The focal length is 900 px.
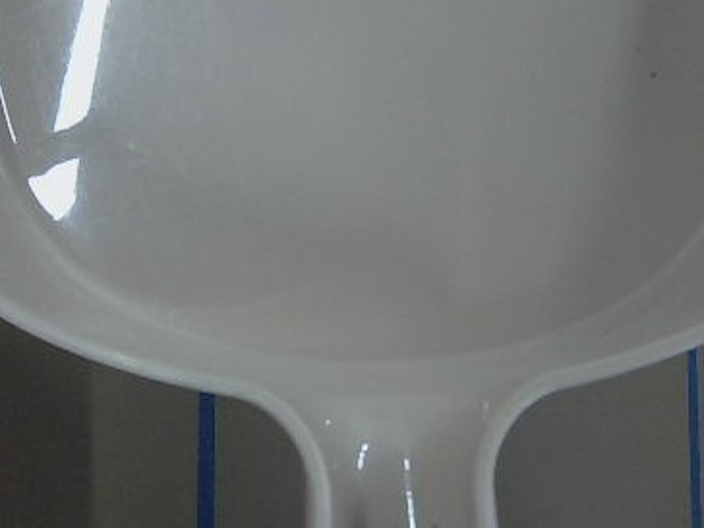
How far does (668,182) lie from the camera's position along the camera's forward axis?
0.22 meters

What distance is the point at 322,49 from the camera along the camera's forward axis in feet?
0.74

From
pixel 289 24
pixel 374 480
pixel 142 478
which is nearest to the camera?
pixel 374 480

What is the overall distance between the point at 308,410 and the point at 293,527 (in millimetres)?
433

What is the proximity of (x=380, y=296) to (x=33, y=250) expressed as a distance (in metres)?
0.08

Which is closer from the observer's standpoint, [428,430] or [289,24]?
[428,430]

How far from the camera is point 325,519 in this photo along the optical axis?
0.503 feet

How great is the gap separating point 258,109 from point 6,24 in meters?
0.07

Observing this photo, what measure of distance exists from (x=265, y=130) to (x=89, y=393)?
0.35 metres

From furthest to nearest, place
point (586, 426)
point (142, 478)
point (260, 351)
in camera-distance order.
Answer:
1. point (586, 426)
2. point (142, 478)
3. point (260, 351)

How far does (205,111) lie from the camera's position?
221 mm

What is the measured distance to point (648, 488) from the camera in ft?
2.29

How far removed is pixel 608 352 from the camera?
16.9 centimetres

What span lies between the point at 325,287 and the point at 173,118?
5.6cm

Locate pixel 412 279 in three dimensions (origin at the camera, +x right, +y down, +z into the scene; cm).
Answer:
(1.4, 0.4, 21.5)

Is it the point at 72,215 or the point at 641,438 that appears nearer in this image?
the point at 72,215

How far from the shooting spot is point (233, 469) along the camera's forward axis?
0.56m

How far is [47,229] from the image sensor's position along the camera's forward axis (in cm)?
20.9

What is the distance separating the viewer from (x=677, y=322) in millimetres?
176

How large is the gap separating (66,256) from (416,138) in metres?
0.09

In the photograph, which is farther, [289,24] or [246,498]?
[246,498]

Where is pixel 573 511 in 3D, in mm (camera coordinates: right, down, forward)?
(163, 182, 666)

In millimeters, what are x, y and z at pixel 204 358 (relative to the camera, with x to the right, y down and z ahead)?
(-31, 20, 185)
